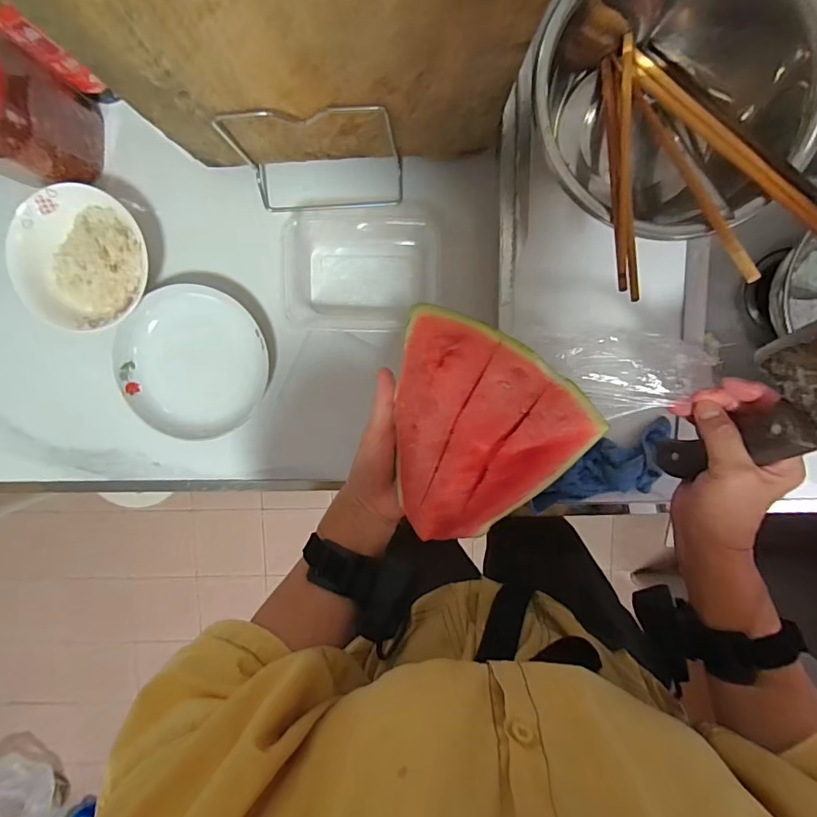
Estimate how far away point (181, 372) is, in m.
0.530
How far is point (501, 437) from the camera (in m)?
0.293
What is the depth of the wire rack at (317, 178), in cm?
47.2
